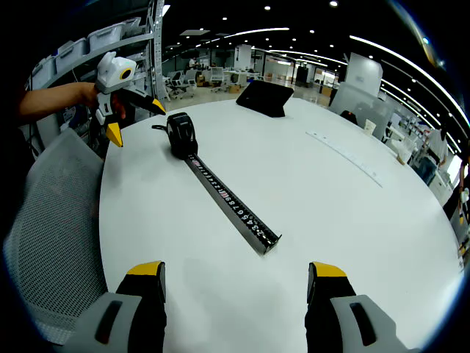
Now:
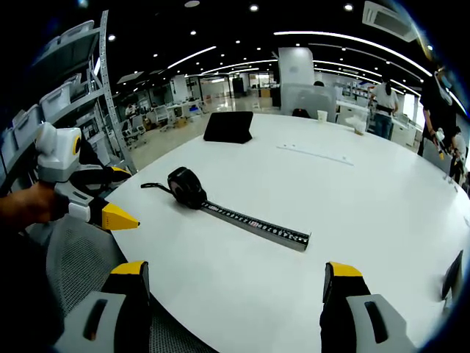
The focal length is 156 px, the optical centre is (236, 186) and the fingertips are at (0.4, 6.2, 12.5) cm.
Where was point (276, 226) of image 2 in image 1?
[245, 208]
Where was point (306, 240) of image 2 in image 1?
[271, 241]
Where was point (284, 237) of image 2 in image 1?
[246, 226]
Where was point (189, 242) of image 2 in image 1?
[154, 186]
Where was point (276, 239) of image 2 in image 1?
[237, 222]
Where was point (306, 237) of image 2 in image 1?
[273, 237]
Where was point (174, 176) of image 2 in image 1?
[171, 118]
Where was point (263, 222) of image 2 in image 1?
[234, 196]
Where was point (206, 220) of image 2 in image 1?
[183, 172]
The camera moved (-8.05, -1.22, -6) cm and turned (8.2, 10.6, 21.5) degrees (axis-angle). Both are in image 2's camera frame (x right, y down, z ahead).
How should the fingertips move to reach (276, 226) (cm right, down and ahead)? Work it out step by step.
Same point in image 1: (245, 208)
Lens distortion: small
Corrected for the turn = (245, 208) rotated by (-8.2, -10.6, -21.5) degrees = (228, 231)
Shift in x = 228 - 276 = -48 px
Pixels from centre = 228 - 236 = -8 px
Depth = (focal length · move right - pixels from centre · move ahead) / shift = (156 · (-8.05) - (-8) · (-6)) / (-48) = (-1255.8 - 48) / (-48) = -1303.8 / (-48) = 27.2 cm
Right of the camera ≈ 7.3 cm
Down from the camera ≈ 7.3 cm
Offset = (right, down, depth) - fingertips = (7.3, 7.3, 27.2) - (0.4, 6.2, 12.5) = (6.9, 1.1, 14.7) cm
Between the fingers? no
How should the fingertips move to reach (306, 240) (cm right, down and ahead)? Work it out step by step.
Same point in image 1: (271, 241)
Lens distortion: too large to triangulate
Depth by eye ≈ 22.7 cm
Right of the camera ≈ 11.4 cm
Down from the camera ≈ 8.7 cm
Offset = (right, down, depth) - fingertips = (11.4, 8.7, 22.7) - (0.4, 6.2, 12.5) = (11.0, 2.5, 10.2) cm
Between the fingers? no
